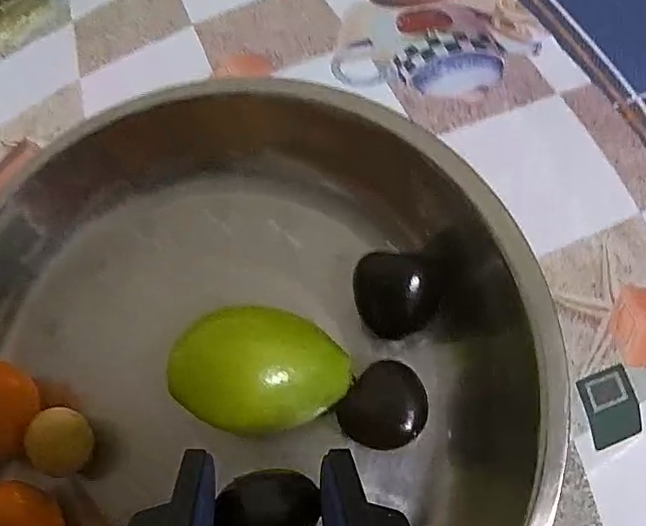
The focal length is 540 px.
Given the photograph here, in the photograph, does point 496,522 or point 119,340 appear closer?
point 496,522

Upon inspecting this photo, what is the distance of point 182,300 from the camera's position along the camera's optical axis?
0.193 m

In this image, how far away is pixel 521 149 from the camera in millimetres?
198

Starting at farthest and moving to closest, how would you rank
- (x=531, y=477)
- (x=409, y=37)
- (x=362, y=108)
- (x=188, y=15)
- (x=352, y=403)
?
(x=188, y=15), (x=409, y=37), (x=362, y=108), (x=352, y=403), (x=531, y=477)

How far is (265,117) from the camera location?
7.53 inches

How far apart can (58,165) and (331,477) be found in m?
0.164

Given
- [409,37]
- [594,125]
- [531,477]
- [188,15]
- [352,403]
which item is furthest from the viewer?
[188,15]

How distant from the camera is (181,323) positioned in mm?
190

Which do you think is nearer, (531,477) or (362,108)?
(531,477)

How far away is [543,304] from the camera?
0.141 metres

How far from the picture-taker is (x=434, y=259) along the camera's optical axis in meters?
0.173

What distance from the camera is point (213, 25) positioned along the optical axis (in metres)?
0.253

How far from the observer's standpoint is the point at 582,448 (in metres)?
0.152

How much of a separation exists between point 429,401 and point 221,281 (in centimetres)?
8.6

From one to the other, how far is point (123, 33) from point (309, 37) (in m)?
0.107

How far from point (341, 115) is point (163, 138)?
72mm

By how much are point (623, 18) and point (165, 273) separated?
25.4cm

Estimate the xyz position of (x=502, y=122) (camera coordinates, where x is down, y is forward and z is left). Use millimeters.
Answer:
(-58, 204, -74)

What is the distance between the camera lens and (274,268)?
19.3cm

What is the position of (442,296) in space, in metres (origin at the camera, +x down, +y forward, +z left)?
(0.010, 0.170, -0.039)

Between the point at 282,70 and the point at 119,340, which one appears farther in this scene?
the point at 282,70

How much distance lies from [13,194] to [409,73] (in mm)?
173

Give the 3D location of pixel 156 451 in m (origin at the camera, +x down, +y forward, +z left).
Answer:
(0.066, 0.173, 0.058)
